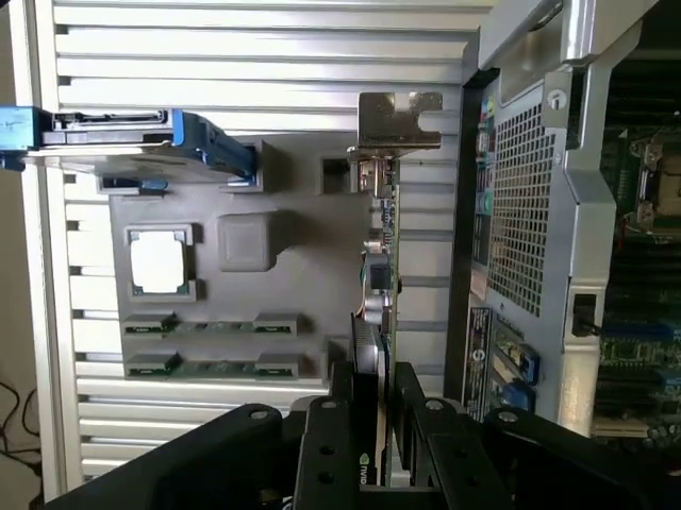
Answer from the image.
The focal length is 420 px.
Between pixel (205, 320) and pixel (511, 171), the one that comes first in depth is pixel (511, 171).
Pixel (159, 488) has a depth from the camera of 7.6 centimetres.
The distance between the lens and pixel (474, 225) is 32.9 centimetres.
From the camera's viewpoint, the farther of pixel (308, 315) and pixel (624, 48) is pixel (308, 315).
